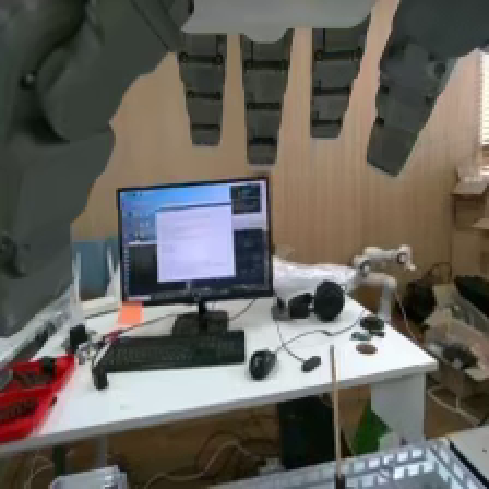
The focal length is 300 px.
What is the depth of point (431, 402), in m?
1.936
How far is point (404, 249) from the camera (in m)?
2.797
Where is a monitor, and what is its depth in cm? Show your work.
Position in the image: (199, 243)
Edges: (121, 250), (269, 239)
Size in pixels = sqrt((269 - 121)^2 + (250 - 239)^2) = 148 px
True size ≈ 52.6 cm
Depth = focal length * true size / size in pixels = 300 * 52.6 / 148 = 106.6 cm
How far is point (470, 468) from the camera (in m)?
0.445
